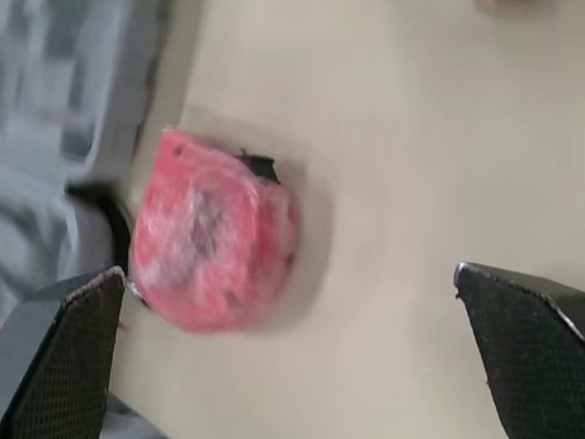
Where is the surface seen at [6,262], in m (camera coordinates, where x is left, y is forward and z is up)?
(0.147, 0.243, -0.022)

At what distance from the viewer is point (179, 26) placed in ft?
0.599

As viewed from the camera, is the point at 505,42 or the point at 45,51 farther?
the point at 45,51

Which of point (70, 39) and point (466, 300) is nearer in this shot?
point (466, 300)

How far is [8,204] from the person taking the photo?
24.2 centimetres

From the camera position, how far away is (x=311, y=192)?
0.146 metres

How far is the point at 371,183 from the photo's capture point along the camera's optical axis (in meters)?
0.134

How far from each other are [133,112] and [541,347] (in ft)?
0.517

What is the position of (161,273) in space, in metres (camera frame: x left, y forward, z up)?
(0.043, 0.160, -0.018)

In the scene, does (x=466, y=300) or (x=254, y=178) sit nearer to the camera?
(x=466, y=300)

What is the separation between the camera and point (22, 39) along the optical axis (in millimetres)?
253

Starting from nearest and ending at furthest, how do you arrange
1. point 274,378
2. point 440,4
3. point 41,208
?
1. point 440,4
2. point 274,378
3. point 41,208

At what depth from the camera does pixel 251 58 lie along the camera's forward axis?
0.164m

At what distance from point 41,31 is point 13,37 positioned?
3.8cm

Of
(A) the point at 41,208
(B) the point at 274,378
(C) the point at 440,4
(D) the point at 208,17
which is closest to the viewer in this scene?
(C) the point at 440,4

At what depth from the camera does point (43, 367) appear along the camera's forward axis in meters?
0.061

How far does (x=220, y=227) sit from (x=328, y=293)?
0.120ft

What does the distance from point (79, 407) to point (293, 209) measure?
90mm

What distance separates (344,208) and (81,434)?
0.292ft

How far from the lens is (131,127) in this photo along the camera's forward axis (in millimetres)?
186

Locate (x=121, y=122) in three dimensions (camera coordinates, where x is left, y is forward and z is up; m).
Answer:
(0.065, 0.184, 0.037)

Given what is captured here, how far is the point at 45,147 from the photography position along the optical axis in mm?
230
